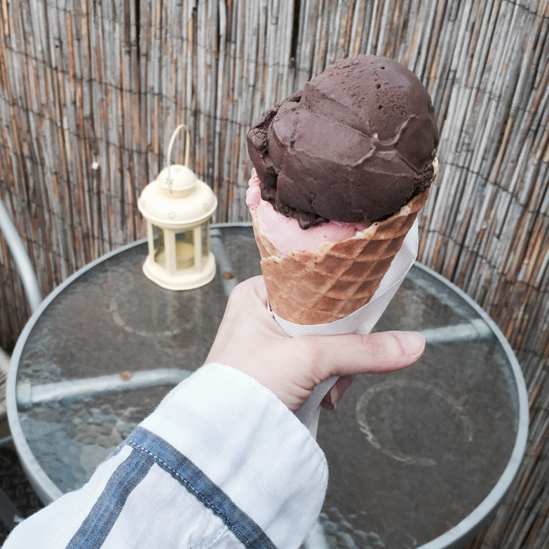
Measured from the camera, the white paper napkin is 0.41 m away.
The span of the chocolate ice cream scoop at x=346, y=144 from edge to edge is 0.07 m.
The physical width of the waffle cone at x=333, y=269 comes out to 0.08 m.
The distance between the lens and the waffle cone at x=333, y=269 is 0.38 m.
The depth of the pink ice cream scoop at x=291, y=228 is 0.38 m.
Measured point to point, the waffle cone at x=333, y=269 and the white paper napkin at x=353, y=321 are 0.04 m apart.
